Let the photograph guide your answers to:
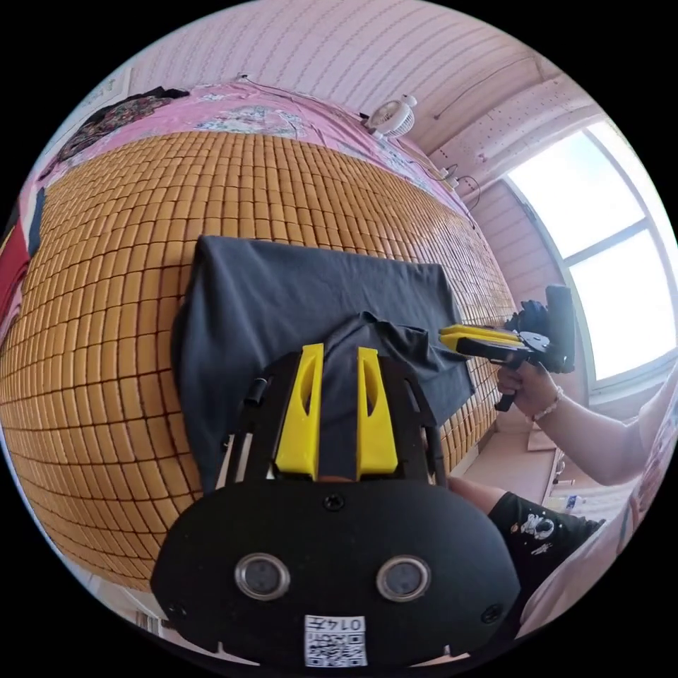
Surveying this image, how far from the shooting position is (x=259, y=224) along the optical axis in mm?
267

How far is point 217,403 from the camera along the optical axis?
180 millimetres

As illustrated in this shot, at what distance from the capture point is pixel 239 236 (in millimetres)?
246

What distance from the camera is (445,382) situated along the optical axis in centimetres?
37.0

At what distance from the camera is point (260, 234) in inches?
10.40

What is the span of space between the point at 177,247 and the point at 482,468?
7.337ft

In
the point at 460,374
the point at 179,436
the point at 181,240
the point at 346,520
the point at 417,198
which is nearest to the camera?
the point at 346,520

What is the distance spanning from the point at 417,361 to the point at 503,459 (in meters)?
1.897

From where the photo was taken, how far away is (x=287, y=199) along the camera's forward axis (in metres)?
0.308

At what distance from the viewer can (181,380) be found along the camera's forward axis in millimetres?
163

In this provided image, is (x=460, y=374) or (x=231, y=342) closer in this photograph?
(x=231, y=342)

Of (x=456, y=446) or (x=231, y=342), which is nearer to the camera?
(x=231, y=342)

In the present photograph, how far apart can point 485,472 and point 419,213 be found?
195.6cm

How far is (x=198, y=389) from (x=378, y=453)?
0.193 metres

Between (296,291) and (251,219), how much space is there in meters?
0.148

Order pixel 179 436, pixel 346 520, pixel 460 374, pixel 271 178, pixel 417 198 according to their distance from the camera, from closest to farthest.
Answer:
pixel 346 520
pixel 179 436
pixel 271 178
pixel 460 374
pixel 417 198

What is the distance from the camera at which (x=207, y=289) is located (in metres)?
0.192

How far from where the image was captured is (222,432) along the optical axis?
6.79 inches

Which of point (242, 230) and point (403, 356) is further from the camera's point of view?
point (403, 356)

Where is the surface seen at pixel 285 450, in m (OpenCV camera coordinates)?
(-0.020, 0.037, 0.064)

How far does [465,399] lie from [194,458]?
0.503 m

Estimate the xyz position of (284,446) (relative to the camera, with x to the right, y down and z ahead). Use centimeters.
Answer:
(-2.0, 3.7, 6.6)

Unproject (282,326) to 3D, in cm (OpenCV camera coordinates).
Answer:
(-7.3, -2.4, 24.4)
